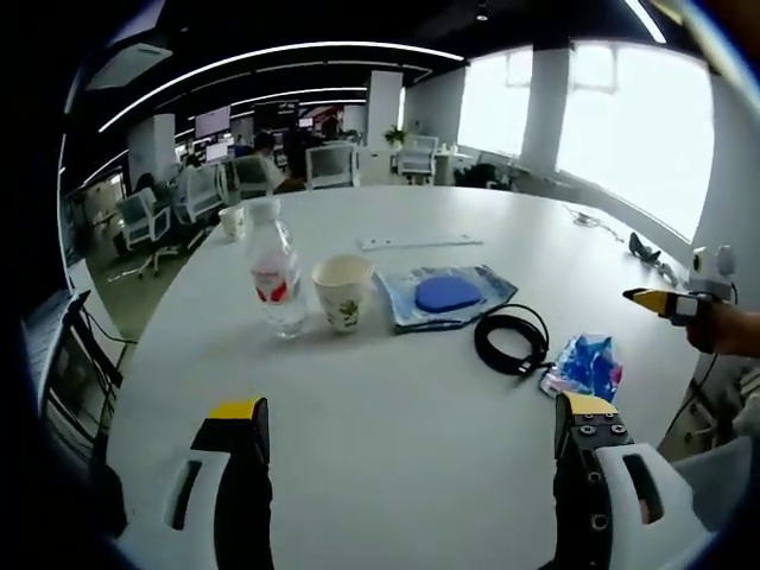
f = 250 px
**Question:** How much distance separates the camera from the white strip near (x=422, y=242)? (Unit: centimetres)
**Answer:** Looks like 56.1 cm.

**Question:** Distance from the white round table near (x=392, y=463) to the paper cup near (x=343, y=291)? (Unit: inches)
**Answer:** My estimate is 7.3 in.

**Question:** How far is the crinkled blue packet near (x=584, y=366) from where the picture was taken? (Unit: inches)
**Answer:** That's 10.1 in.

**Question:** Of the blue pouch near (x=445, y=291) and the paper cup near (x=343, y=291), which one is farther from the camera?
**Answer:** My answer is the blue pouch.

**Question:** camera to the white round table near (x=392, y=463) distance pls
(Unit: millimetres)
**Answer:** 190 mm, roughly.

